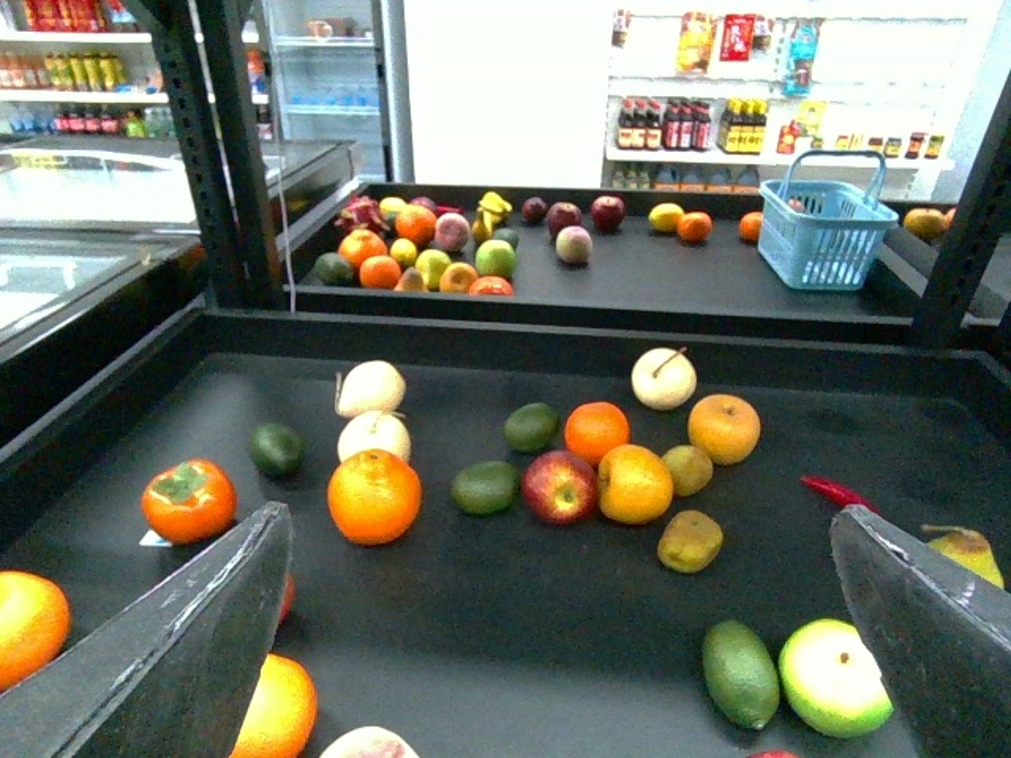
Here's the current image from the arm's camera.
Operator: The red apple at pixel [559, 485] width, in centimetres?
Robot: 7.9 centimetres
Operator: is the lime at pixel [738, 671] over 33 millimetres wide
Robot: yes
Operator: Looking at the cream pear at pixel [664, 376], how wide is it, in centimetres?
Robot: 9.1 centimetres
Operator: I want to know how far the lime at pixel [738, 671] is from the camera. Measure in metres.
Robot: 0.497 metres
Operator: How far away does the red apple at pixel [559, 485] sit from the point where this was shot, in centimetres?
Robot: 67.0 centimetres
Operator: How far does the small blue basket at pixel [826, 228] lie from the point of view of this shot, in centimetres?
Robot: 128.7 centimetres
